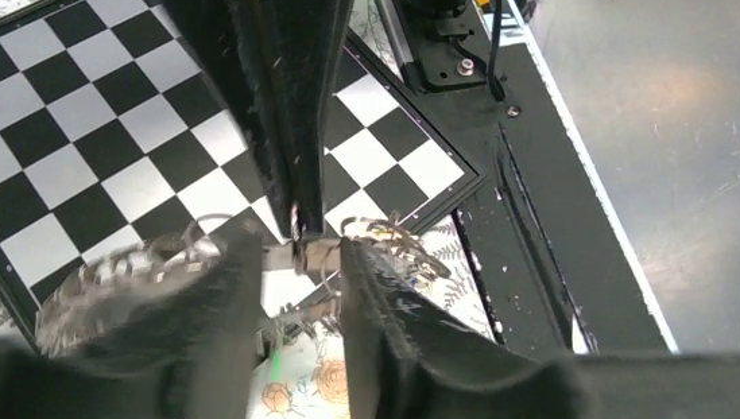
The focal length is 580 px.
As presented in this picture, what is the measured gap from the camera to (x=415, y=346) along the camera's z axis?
8.1 cm

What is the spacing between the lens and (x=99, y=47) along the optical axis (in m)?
0.404

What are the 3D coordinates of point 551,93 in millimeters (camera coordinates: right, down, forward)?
(154, -100, 509)

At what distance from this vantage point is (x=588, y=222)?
46.5 centimetres

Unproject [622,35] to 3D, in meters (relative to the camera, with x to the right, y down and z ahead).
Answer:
(0.232, -0.162, 0.555)

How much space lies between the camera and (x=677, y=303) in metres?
0.456

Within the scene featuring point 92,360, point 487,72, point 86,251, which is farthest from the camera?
point 487,72

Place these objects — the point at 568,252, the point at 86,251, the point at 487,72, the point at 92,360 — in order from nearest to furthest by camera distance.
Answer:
the point at 92,360
the point at 86,251
the point at 568,252
the point at 487,72

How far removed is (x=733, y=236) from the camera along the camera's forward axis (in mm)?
493

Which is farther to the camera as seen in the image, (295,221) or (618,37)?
(618,37)

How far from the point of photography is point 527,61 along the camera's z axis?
0.516 metres

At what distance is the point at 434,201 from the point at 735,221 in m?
0.260

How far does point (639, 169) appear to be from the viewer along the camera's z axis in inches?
19.64

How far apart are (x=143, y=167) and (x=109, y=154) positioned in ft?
0.083

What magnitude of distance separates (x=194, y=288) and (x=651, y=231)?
44.9cm

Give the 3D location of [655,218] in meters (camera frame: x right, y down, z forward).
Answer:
(0.223, 0.007, 0.482)

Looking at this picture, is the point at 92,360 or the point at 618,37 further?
the point at 618,37

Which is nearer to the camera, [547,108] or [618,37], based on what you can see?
[547,108]

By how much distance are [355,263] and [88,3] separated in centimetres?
40.1

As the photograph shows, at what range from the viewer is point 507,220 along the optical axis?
1.484ft

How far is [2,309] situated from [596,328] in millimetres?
399

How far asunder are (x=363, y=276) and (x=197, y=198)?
0.289 m

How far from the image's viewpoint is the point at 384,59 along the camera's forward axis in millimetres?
486
